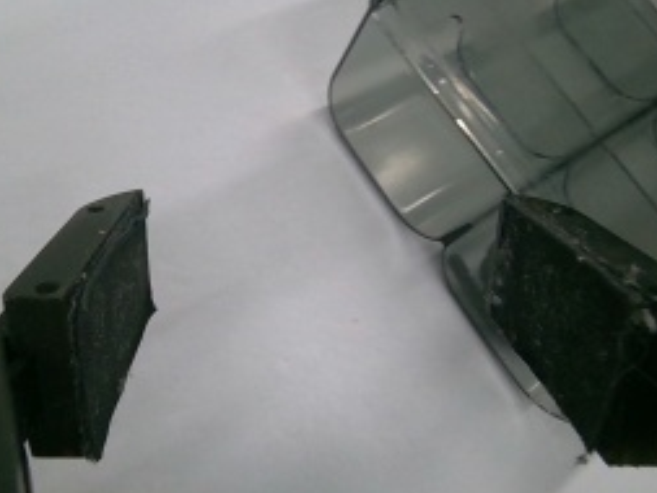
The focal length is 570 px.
<question>What's the camera's distance to the box at x=611, y=79? (Unit: cm)</question>
<answer>23.7</answer>
<question>Need to know how much deeper point x=164, y=29 is than point x=198, y=398. (Unit: cm)</question>
<answer>3.3</answer>
<question>From where the camera is, is point x=606, y=320 the more distant one compared to point x=110, y=32? True or false?</question>
<answer>false</answer>
<question>the depth at point x=468, y=336? (Unit: cm)</question>
<answer>17.5</answer>
<question>What depth would a depth sensor at the camera report for point x=398, y=105? (Unit: cm)</question>
<answer>15.5</answer>
<question>Tell me the distance from the viewpoint to point x=209, y=317. (Unit: cm)</question>
<answer>15.1</answer>
